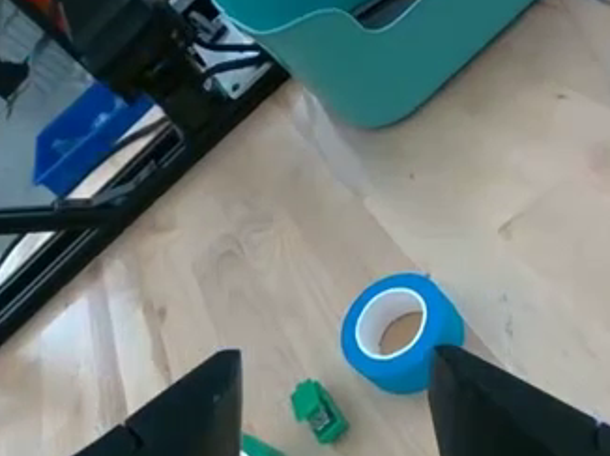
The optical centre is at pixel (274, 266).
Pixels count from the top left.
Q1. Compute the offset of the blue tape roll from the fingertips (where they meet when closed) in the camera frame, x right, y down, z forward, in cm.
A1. 5.9, -0.4, 22.3

